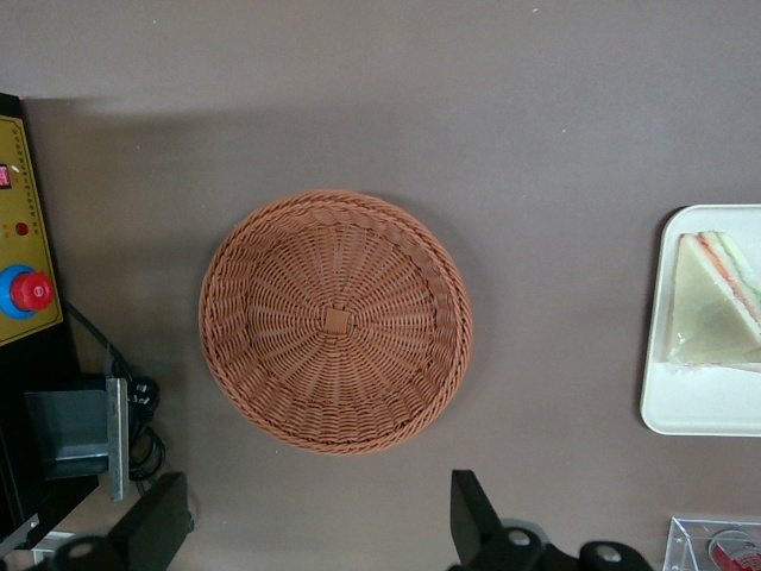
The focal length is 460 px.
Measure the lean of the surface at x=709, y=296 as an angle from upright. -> 70 degrees
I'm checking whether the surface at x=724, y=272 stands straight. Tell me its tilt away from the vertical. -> 76 degrees
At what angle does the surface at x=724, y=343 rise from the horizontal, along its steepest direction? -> 41 degrees
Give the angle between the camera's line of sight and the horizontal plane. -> 77 degrees
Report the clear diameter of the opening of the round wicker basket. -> 27.3 cm
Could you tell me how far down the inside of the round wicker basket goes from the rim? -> 4.5 cm
